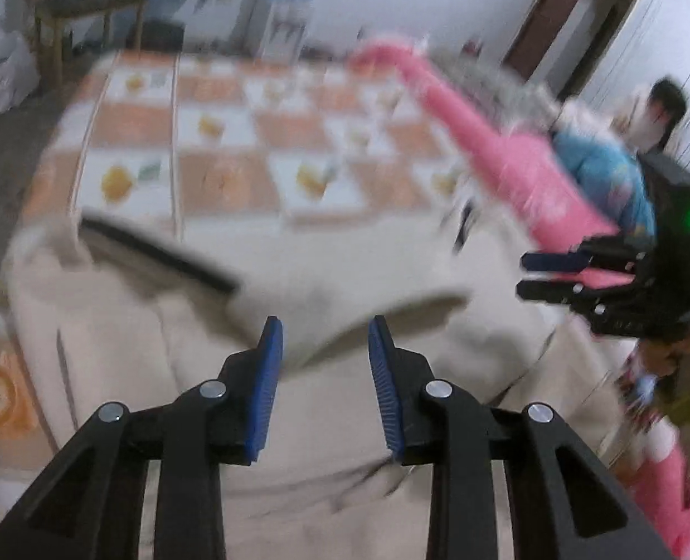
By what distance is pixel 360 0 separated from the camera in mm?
1513

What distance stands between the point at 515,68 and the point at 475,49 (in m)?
1.747

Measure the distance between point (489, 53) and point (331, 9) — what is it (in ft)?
5.069

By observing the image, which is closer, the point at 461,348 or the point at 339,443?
the point at 339,443

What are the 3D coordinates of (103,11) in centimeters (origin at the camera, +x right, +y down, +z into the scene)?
(-81.3, -88.5, 66.9)

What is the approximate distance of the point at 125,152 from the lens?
271mm

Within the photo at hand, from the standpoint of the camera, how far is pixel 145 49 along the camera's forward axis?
1012 mm

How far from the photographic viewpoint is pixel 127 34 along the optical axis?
103.4 cm

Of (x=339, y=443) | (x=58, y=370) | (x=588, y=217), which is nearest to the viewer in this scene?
(x=58, y=370)

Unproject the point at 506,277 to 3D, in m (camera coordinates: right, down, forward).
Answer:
(0.180, 0.000, 0.355)

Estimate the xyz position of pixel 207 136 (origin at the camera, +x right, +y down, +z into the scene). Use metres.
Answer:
(-0.152, -0.157, 0.334)

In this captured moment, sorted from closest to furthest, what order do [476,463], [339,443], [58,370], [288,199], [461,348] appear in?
[476,463], [58,370], [339,443], [461,348], [288,199]

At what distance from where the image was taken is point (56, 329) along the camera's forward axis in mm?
152

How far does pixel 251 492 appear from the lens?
170 millimetres

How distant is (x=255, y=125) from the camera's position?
376 millimetres

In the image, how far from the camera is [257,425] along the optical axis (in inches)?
3.01

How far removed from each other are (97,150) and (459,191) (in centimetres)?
44.6

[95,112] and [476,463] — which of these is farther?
[95,112]

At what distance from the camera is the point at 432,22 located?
182.1 cm

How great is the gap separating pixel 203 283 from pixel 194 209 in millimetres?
99

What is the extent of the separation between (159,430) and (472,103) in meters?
0.786

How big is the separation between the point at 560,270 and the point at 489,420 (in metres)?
0.229

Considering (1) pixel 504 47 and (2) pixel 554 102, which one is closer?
(2) pixel 554 102
